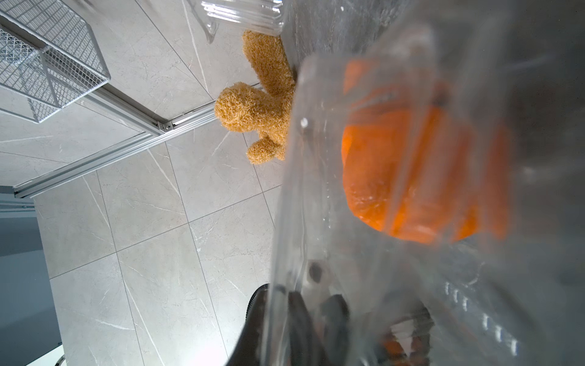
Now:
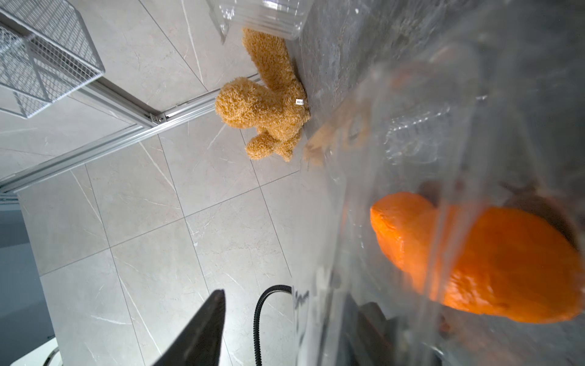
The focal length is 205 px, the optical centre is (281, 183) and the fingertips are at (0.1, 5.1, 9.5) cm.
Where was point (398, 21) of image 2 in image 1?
[377, 13]
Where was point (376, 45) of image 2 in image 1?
[361, 40]
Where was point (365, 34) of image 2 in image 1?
[350, 30]
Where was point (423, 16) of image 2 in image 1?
[399, 4]
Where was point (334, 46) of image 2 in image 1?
[326, 47]
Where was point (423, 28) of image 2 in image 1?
[399, 16]
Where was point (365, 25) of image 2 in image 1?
[350, 21]
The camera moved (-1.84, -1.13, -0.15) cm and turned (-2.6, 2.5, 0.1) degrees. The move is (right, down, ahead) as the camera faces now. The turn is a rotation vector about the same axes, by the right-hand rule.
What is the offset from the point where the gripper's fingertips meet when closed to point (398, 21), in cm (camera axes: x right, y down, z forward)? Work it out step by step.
Match in image 1: (377, 13)
Lens distortion: small
Corrected for the turn = (377, 13) rotated by (2.6, -2.5, -0.1) degrees = (370, 0)
Shift in x = 370 - 398 = -28 px
Pixels from centre = 370 - 281 = 89 px
Depth = (focal length * move right - pixels from centre * move ahead) / shift = (205 * (-1.84) - 89 * (-0.15)) / (-28) = (-377.2 - (-13.35)) / (-28) = -363.85 / (-28) = 13.0 cm
Right of the camera ≈ 7.4 cm
Down from the camera ≈ -9.6 cm
From the fingertips = (right, down, depth) - fingertips = (7.4, -9.6, 13.0) - (0.1, 5.1, 9.5) = (7.3, -14.7, 3.5) cm
Would the fingertips close on that exact spot? no
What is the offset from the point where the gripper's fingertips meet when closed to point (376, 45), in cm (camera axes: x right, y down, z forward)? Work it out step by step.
Match in image 1: (361, 40)
Lens distortion: small
Corrected for the turn = (361, 40) rotated by (2.6, -2.5, -0.1) degrees = (353, 28)
Shift in x = 353 - 376 = -23 px
Pixels from centre = 353 - 281 = 72 px
Depth = (focal length * move right - pixels from centre * move ahead) / shift = (205 * (-1.84) - 72 * (-0.15)) / (-23) = (-377.2 - (-10.8)) / (-23) = -366.4 / (-23) = 15.9 cm
Right of the camera ≈ 7.4 cm
Down from the camera ≈ -10.0 cm
From the fingertips = (right, down, depth) - fingertips = (7.4, -10.0, 15.9) - (0.1, 5.1, 9.5) = (7.3, -15.1, 6.4) cm
Would the fingertips close on that exact spot? no
